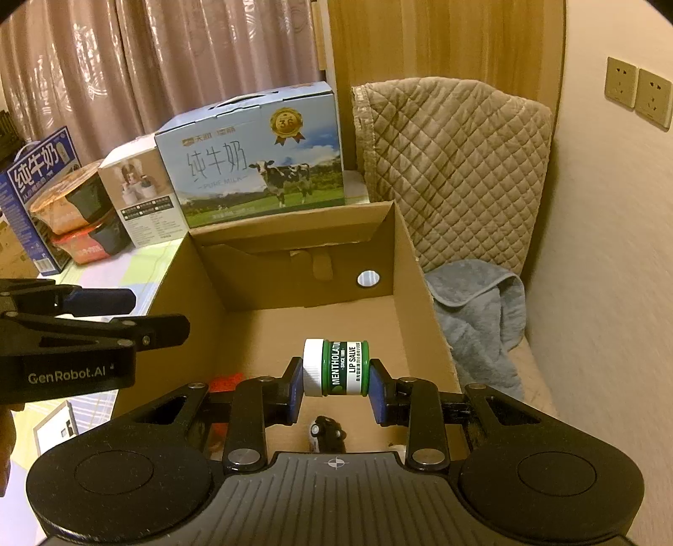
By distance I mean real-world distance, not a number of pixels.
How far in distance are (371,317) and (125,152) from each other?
1.558 feet

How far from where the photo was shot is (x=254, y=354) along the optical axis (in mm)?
334

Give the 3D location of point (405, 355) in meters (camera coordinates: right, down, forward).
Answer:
(0.071, 0.066, 0.314)

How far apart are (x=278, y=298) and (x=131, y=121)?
1.450 m

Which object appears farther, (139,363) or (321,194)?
(321,194)

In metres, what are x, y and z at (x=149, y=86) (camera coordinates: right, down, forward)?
(-0.830, -0.910, 0.995)

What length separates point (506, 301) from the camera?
641 mm

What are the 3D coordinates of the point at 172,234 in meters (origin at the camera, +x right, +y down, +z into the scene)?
(-0.294, -0.101, 0.507)

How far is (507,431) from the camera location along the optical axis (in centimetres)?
6.0

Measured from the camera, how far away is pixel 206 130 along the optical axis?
1.257 ft

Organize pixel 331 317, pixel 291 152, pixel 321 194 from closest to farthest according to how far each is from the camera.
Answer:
pixel 331 317 → pixel 291 152 → pixel 321 194

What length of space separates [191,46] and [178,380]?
145.4 centimetres

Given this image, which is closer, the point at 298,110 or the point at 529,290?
the point at 298,110

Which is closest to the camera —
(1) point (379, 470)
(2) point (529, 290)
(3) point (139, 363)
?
(1) point (379, 470)

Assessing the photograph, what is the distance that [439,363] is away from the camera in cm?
18.5

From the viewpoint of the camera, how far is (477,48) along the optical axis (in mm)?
419

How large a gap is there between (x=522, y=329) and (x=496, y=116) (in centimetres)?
47.2

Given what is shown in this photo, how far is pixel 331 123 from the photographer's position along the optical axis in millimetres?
406

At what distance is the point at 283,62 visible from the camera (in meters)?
1.074

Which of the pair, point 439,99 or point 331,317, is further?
point 439,99

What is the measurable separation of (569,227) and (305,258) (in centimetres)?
62.6

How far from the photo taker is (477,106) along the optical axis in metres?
0.470

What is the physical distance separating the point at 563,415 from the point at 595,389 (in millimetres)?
154
